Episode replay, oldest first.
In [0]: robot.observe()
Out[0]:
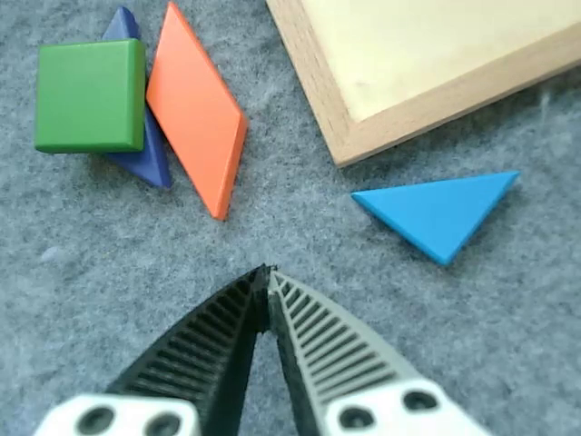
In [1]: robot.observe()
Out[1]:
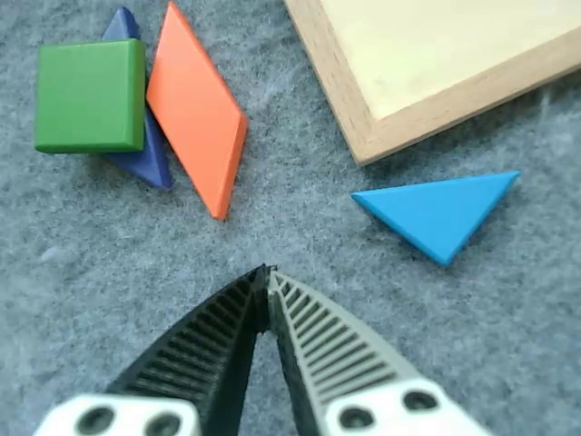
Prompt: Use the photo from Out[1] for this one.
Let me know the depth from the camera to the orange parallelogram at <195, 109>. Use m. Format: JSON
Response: {"value_m": 0.129}

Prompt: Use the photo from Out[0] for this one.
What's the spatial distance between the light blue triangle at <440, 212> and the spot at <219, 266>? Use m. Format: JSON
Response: {"value_m": 0.070}

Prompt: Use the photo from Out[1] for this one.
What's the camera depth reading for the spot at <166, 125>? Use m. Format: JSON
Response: {"value_m": 0.131}

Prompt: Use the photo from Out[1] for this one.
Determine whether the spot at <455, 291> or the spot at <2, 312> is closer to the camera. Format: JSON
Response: {"value": "spot at <455, 291>"}

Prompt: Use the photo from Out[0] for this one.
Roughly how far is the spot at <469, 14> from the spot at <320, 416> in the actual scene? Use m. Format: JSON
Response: {"value_m": 0.115}

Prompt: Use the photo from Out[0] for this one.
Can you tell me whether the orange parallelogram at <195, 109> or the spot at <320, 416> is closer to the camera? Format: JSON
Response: {"value": "spot at <320, 416>"}

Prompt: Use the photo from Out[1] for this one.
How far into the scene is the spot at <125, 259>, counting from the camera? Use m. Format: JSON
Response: {"value_m": 0.140}

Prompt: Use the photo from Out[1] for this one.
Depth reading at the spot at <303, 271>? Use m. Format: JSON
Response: {"value_m": 0.127}

